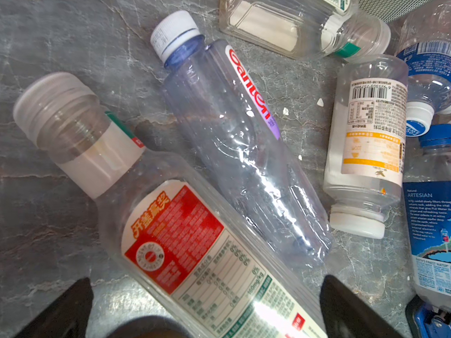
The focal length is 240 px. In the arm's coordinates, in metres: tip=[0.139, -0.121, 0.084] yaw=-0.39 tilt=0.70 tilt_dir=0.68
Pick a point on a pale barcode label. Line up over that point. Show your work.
Pale barcode label: at (442, 47)
Spot straight below the gripper: (188, 276)
Gap right in the picture: about 0.268 m
Gap up in the picture: about 0.169 m
Picture right, in the arm's axes = (cos(yaw), sin(yaw)) = (cos(-0.39), sin(-0.39)) = (0.925, -0.380)
Picture up, in the arm's axes = (-sin(yaw), cos(yaw)) = (0.380, 0.925)
Move = gap right * picture right + gap up * picture up = 0.268 * (0.925, -0.380) + 0.169 * (0.380, 0.925) = (0.312, 0.054) m
Goal = tip + move = (0.139, -0.121) + (0.312, 0.054) = (0.451, -0.067) m
Length of the move = sqrt(0.312^2 + 0.054^2) = 0.317 m
Already lined up (within 0.02 m)? 0.317 >= 0.02, so no
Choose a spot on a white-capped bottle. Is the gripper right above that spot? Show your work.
White-capped bottle: at (368, 132)
Spot straight below the gripper: (188, 276)
Gap right in the picture: about 0.158 m
Gap up in the picture: about 0.081 m
Picture right, in the arm's axes = (cos(yaw), sin(yaw)) = (cos(-0.39), sin(-0.39)) = (0.925, -0.380)
Picture up, in the arm's axes = (-sin(yaw), cos(yaw)) = (0.380, 0.925)
Move = gap right * picture right + gap up * picture up = 0.158 * (0.925, -0.380) + 0.081 * (0.380, 0.925) = (0.177, 0.015) m
Goal = tip + move = (0.139, -0.121) + (0.177, 0.015) = (0.316, -0.106) m
Length of the move = sqrt(0.177^2 + 0.015^2) = 0.178 m
Lined up (within 0.02 m)? 0.178 >= 0.02, so no
